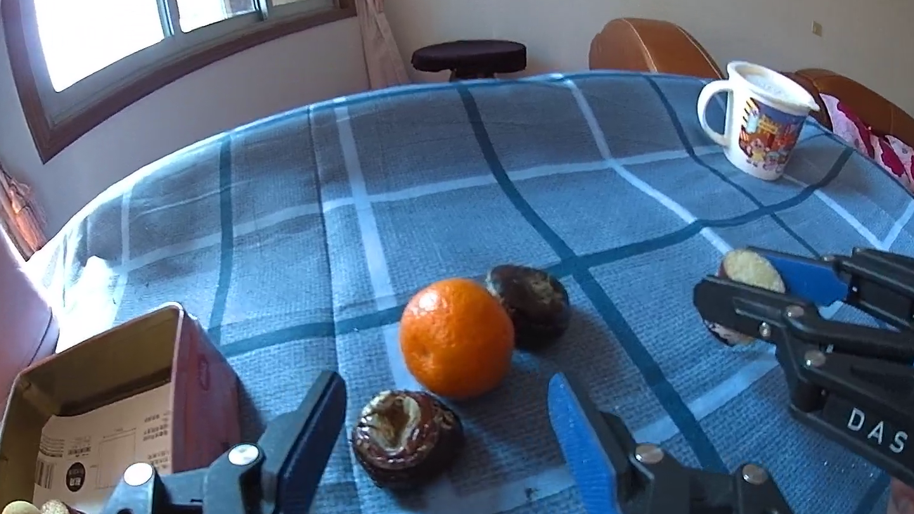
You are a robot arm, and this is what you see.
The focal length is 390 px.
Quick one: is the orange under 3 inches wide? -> yes
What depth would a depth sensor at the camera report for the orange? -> 5.3 inches
